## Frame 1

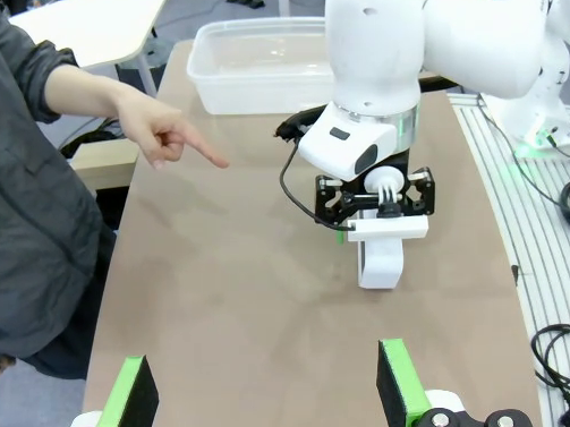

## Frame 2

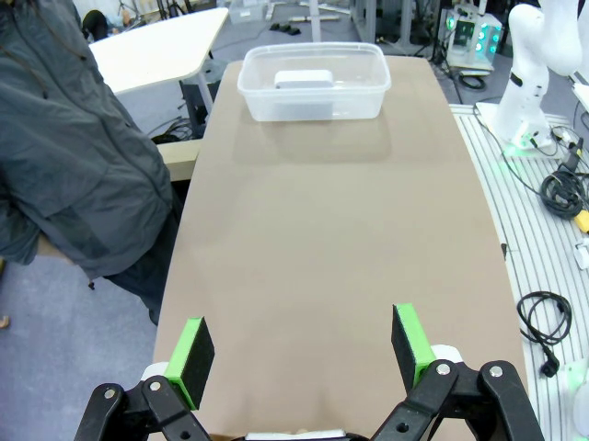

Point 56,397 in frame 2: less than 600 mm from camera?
no

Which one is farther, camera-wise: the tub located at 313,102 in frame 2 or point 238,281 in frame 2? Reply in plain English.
The tub located at 313,102 in frame 2 is the more distant one.

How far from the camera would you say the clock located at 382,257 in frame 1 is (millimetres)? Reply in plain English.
Looks like 490 mm.

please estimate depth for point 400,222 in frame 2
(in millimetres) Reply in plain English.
It's roughly 576 mm from the lens.

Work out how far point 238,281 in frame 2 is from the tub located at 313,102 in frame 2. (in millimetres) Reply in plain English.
They're about 401 mm apart.

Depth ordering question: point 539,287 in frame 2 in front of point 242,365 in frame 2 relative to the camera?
no

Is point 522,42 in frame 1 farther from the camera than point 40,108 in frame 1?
no

